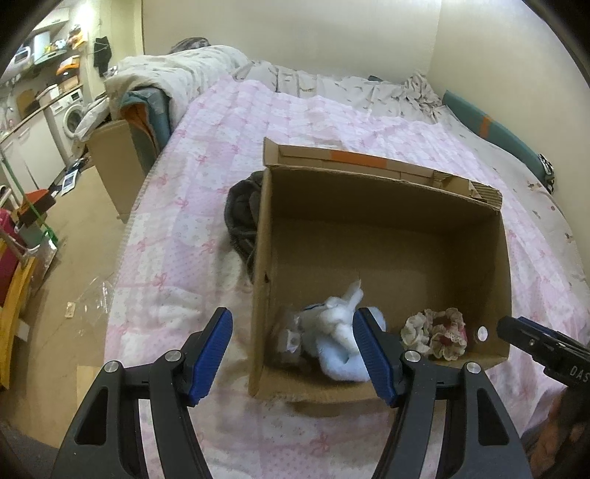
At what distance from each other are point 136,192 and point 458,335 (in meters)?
0.99

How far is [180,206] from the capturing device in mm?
315

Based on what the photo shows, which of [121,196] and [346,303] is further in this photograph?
[121,196]

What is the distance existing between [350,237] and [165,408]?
262 mm

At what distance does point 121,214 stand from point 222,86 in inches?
28.10

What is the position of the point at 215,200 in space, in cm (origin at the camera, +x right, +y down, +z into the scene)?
(-13.0, -8.4, 36.2)

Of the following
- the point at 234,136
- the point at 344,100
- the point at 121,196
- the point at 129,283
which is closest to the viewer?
the point at 129,283

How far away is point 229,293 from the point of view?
0.27 metres

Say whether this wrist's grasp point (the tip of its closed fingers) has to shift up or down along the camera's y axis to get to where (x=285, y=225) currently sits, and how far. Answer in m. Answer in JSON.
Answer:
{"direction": "up", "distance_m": 0.066}

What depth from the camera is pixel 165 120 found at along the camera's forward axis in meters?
0.37

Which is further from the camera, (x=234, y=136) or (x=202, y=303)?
(x=234, y=136)

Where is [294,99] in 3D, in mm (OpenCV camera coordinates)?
(8, -565, 716)

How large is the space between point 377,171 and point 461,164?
499 millimetres

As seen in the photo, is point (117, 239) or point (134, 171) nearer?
point (134, 171)

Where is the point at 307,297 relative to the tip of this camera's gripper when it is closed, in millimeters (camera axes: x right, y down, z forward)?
(18, 19, 123)

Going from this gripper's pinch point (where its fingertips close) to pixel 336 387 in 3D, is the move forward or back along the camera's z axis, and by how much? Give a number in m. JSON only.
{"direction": "forward", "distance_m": 0.031}

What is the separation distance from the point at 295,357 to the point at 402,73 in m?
1.87

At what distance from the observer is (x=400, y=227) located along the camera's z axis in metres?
0.28

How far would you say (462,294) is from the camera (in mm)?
256

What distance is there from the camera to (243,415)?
6.96 inches

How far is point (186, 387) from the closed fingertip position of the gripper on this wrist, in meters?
0.08

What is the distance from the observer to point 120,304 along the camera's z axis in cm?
25.3

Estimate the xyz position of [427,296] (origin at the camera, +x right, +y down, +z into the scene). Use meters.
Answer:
(0.180, 0.061, 0.260)

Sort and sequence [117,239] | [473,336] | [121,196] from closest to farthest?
[473,336]
[121,196]
[117,239]

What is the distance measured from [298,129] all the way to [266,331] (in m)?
0.56

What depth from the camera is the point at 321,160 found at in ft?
1.13

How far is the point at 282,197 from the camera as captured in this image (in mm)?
228
